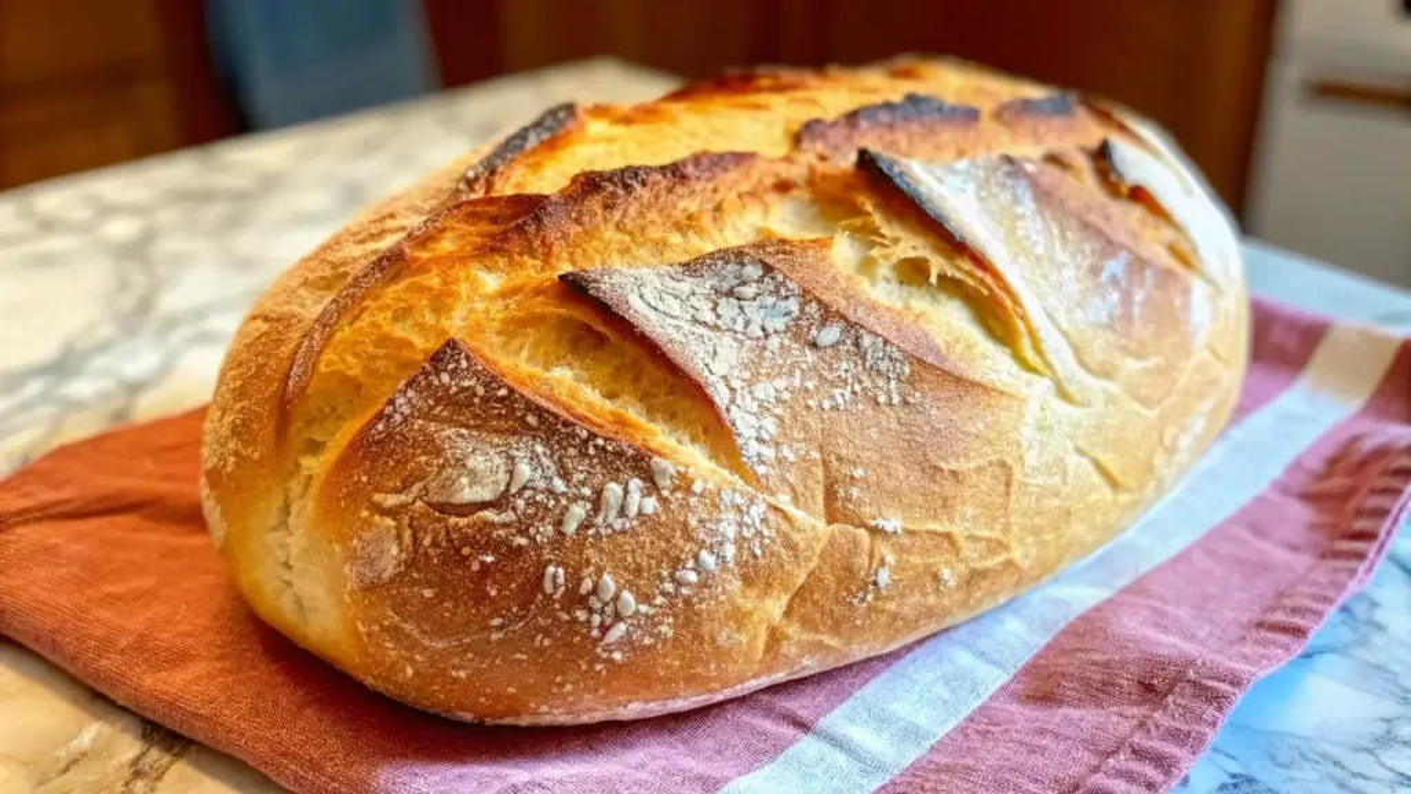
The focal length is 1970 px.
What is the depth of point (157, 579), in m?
0.527
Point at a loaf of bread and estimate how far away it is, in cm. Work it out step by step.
Pixel: (718, 392)
Edges: (211, 518), (1233, 258)
Size in the image = √((1233 - 211)² + (518 - 258)²) = 1055 px
Real size ≈ 27.0 cm
Distance from the camera = focal length · real size / size in the image = 1970 · 27.0 / 1055 = 50.4 cm
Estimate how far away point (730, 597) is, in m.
0.478
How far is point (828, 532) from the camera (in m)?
0.490
